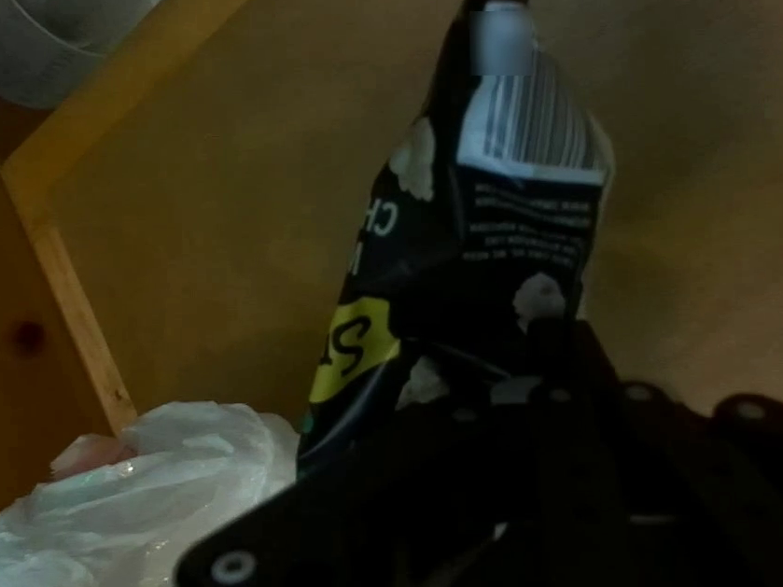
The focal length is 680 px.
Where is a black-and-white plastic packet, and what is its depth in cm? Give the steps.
Position in the image: (475, 236)
Edge pixels: (372, 193), (587, 258)
Size in the image = sqrt((587 - 372)^2 + (258 - 193)^2) = 225 px
Physical size: about 4.9 cm
Depth = focal length * physical size / size in the image = 680 * 4.9 / 225 = 14.8 cm
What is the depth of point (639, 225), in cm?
32.5
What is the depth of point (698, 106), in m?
0.30
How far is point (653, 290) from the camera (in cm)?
32.7
